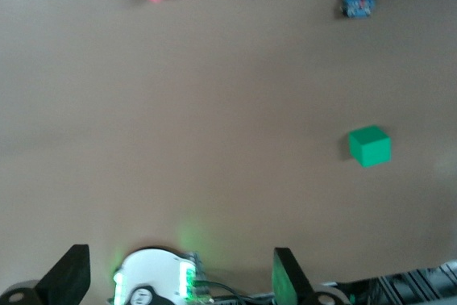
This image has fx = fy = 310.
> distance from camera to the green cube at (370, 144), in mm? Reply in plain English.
From the viewpoint of this photo, the green cube at (370, 144) is 531 mm away.
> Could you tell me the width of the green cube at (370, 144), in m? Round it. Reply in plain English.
From the image, the width of the green cube at (370, 144) is estimated at 0.07 m.
